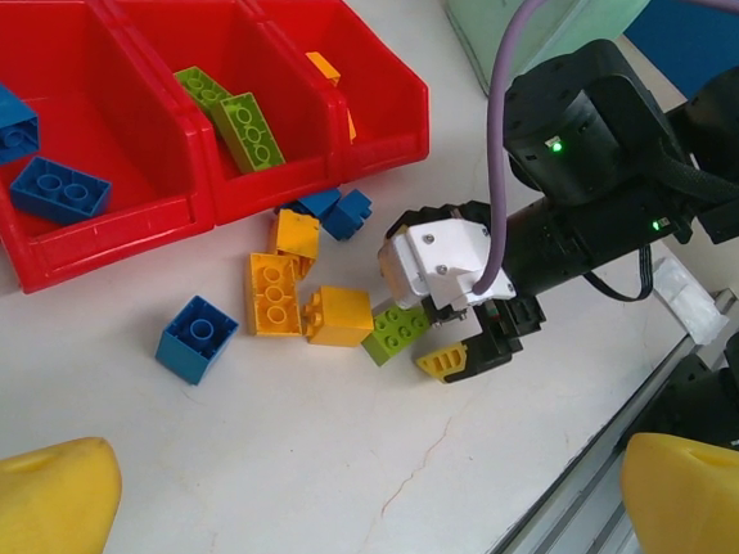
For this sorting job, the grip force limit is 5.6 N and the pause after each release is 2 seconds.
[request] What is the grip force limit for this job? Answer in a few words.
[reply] 5.6 N
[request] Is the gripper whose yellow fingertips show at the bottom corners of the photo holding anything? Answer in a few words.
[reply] No, nothing between its fingers
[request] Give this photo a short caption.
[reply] Robot sorting toy bricks by colour
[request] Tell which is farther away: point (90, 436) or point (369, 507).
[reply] Point (369, 507) is further away.
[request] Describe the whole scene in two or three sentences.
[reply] Blue, yellow and green toy bricks lie on a white surface in front of red bins, some of which already hold bricks. A black robotic gripper with a white plate and a purple cable reaches in from the right, next to a green brick. Two yellow fingertips show at the bottom corners of the view.
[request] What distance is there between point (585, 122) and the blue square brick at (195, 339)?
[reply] 237 mm
